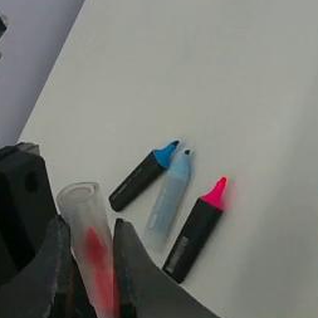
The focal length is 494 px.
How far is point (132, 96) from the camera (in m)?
0.594
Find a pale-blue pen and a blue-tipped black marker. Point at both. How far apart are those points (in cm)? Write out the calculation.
Pale-blue pen: pixel (171, 195), depth ≈ 45.9 cm
Blue-tipped black marker: pixel (143, 176), depth ≈ 49.6 cm
Offset across the image ≈ 2.8 cm
Depth offset = 49.6 − 45.9 = 3.7 cm
Straight-line distance = √(offset across the image² + depth offset²) = √(2.8² + 3.7²) = 4.6 cm
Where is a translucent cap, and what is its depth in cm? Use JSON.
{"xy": [78, 204], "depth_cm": 14.4}
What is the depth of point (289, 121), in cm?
40.6
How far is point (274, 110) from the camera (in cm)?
42.2
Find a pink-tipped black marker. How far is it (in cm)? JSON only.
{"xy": [195, 229], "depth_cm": 41.6}
